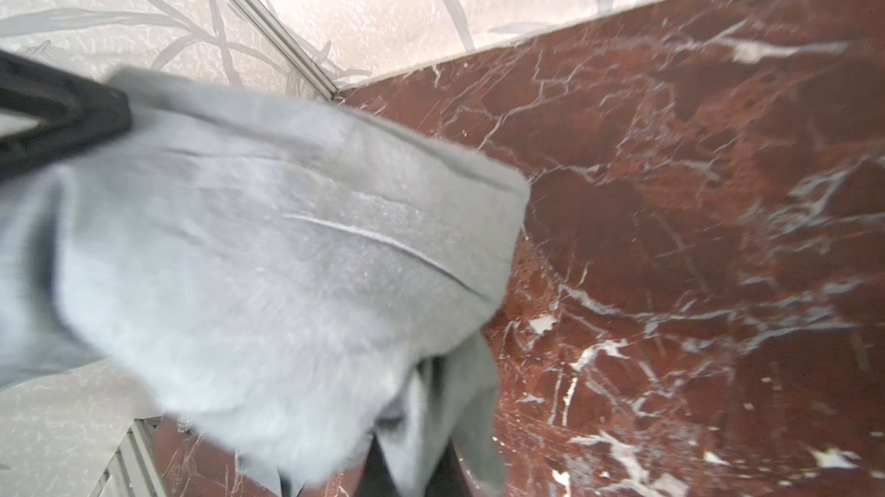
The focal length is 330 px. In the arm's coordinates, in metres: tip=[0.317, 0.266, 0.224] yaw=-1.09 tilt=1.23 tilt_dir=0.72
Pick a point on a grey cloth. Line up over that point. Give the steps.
Grey cloth: pixel (116, 259)
Spot straight below the gripper: (570, 452)
Error right in the picture ≈ -0.043 m
Error up in the picture ≈ 0.024 m
Picture right, in the arm's axes = (cos(yaw), sin(yaw)) = (cos(-1.09), sin(-1.09)) = (0.462, -0.887)
Picture up, in the arm's axes = (-sin(yaw), cos(yaw)) = (0.887, 0.462)
Move = error right · picture right + error up · picture up = -0.043 · (0.462, -0.887) + 0.024 · (0.887, 0.462) = (0.001, 0.049) m
Goal = tip + move = (0.317, 0.266) + (0.001, 0.049) = (0.318, 0.315) m
Length of the move = √(0.001² + 0.049²) = 0.049 m
Lined up before the move (within 0.02 m)? 0.049 ≥ 0.02, so no
